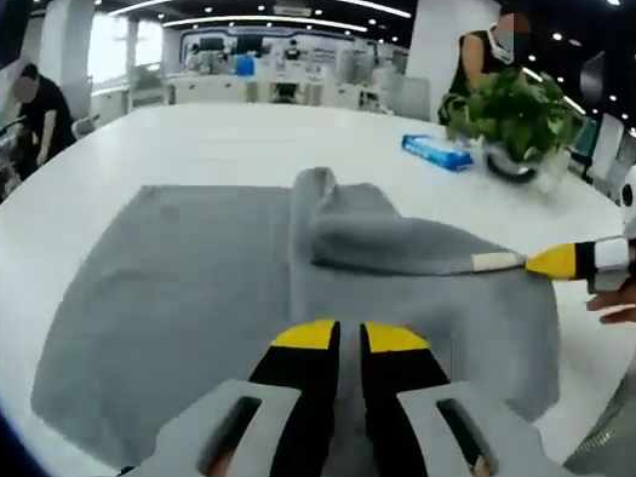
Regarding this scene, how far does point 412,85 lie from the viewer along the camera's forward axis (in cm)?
188.7

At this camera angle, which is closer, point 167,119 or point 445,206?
point 445,206

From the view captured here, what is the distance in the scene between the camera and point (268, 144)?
49.9 centimetres

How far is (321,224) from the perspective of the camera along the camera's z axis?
239 millimetres

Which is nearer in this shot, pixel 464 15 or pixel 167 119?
pixel 167 119

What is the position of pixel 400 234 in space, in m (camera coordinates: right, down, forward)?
(0.075, -0.003, 0.228)

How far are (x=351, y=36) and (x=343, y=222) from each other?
6.27 m

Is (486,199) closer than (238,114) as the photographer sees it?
Yes

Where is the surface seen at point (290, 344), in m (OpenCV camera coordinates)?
(-0.011, 0.041, 0.093)

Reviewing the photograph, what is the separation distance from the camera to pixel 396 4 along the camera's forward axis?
3284 millimetres

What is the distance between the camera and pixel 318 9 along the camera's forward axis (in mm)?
4078

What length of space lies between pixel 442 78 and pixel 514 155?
292.6cm

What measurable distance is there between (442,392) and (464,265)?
18.3cm

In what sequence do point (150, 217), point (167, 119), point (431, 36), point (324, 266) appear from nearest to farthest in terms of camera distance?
point (324, 266) → point (150, 217) → point (167, 119) → point (431, 36)

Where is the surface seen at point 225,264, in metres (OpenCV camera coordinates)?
(-0.084, 0.025, 0.222)

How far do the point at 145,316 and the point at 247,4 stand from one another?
6490 millimetres

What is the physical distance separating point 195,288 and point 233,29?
6.62 m

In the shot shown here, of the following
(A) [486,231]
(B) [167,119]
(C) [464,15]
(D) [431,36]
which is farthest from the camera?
(D) [431,36]

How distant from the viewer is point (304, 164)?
0.43 metres

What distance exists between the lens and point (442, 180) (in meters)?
0.45

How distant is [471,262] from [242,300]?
206mm

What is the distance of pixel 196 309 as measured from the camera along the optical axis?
7.08 inches

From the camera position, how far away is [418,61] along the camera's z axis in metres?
2.85
